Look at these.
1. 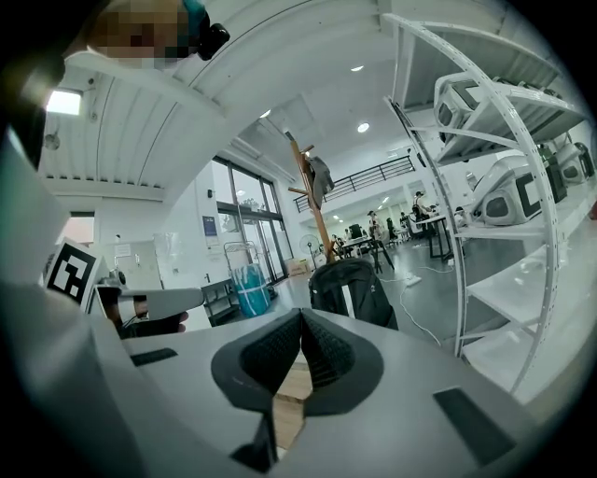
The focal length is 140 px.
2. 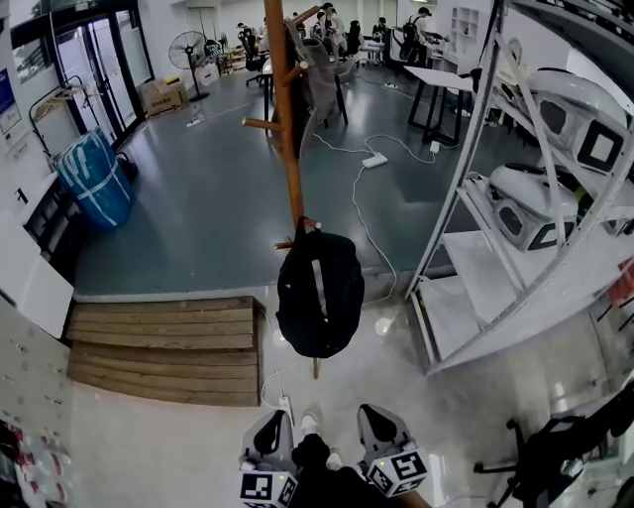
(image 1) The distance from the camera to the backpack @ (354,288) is 48 cm.
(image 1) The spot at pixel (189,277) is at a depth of 183 cm.
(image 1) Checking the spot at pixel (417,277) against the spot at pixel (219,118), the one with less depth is the spot at pixel (219,118).
